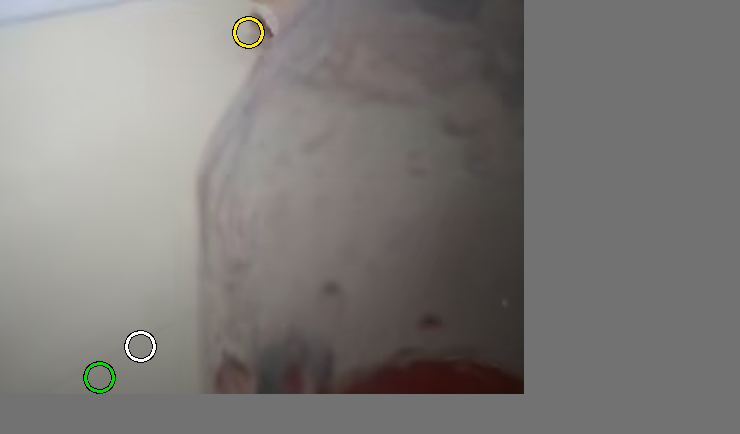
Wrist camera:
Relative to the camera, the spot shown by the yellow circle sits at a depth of 628 mm.
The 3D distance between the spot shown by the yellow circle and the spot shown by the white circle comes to 394 mm.
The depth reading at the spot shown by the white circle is 285 mm.
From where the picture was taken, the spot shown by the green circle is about 273 mm away.
